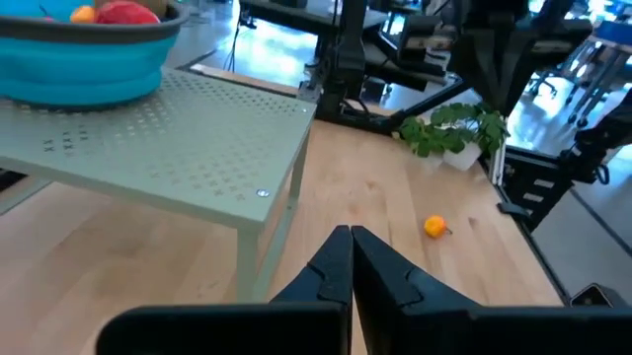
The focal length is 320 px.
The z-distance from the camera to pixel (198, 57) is 337.6 centimetres.
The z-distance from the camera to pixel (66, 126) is 25.4 centimetres.
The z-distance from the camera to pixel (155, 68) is 30.7 centimetres.
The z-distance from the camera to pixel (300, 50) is 396.4 centimetres.
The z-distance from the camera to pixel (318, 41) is 108.6 centimetres.
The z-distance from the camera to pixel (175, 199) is 21.2 centimetres.
